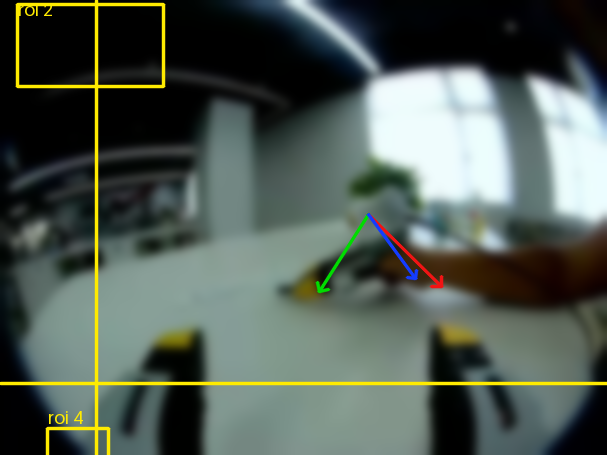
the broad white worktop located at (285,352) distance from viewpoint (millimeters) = 189
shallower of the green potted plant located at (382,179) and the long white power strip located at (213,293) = long white power strip
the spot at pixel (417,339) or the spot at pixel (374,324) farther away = spot at pixel (374,324)
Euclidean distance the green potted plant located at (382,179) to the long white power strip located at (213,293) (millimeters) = 816
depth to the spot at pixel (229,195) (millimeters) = 2397
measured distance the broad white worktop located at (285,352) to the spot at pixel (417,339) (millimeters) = 148
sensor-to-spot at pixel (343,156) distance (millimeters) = 2434
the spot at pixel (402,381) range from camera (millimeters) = 131
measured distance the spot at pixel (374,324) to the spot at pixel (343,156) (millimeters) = 2516
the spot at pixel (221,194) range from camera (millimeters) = 2311
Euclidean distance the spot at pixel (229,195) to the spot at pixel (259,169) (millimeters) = 1222
